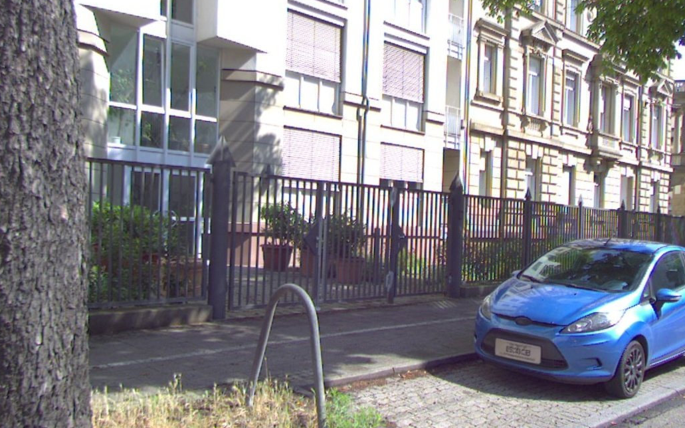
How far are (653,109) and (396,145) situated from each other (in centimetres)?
2003

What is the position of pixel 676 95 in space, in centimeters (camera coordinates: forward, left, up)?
(3607, -1800, 615)

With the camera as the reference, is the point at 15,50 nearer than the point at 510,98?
Yes

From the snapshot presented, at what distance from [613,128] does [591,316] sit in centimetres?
2683

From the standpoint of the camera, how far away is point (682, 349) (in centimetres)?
733

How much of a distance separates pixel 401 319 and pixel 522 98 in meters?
17.8

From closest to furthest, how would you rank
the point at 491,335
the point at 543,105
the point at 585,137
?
the point at 491,335, the point at 543,105, the point at 585,137

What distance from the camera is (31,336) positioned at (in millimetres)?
7034

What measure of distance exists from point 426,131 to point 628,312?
1525 cm

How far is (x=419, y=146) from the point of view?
830 inches

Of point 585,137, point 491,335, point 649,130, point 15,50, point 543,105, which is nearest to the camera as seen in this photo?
point 15,50

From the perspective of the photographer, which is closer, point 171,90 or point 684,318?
point 684,318

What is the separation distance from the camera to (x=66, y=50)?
3216mm

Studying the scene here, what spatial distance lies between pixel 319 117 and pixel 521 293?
11823mm

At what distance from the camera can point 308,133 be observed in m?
17.8

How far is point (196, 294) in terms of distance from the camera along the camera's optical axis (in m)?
8.63

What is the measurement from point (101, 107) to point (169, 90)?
1.89 meters

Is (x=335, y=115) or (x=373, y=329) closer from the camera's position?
(x=373, y=329)

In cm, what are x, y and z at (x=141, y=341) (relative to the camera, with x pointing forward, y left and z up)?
(713, 220, -135)

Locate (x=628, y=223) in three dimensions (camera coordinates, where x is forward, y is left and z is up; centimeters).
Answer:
(1829, -788, -26)

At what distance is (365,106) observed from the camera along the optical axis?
19.2m

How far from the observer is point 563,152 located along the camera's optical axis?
27736 mm

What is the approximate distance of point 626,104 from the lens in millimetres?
31996
